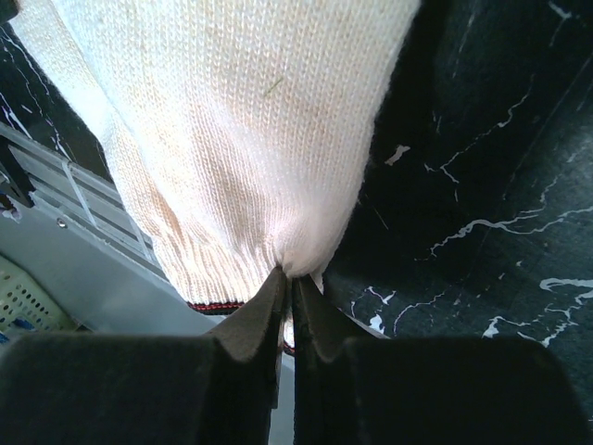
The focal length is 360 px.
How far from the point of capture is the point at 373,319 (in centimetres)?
15.7

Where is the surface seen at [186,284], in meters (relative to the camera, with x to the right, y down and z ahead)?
(-0.051, 0.026, 0.166)

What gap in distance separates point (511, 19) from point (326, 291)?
120 mm

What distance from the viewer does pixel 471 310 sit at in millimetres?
122

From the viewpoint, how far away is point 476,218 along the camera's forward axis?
0.318 feet

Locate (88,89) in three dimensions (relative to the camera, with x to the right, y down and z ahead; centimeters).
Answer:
(-7.1, -4.6, 12.2)

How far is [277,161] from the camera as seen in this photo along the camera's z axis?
9.8cm

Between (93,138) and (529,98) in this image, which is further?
(93,138)

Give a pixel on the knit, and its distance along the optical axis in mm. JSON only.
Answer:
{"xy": [232, 120], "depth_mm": 93}

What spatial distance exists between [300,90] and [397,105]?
24 millimetres

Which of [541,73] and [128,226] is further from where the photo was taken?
[128,226]

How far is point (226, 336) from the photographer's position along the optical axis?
7.7 centimetres

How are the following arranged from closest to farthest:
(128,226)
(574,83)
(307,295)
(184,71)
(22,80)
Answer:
(574,83) < (184,71) < (307,295) < (22,80) < (128,226)

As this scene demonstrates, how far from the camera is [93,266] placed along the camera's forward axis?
0.34m

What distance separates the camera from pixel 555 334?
110 millimetres

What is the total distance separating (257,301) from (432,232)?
0.06m

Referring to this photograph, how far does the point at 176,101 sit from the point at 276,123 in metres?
0.03

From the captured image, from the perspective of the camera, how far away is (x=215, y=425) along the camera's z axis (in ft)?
0.11
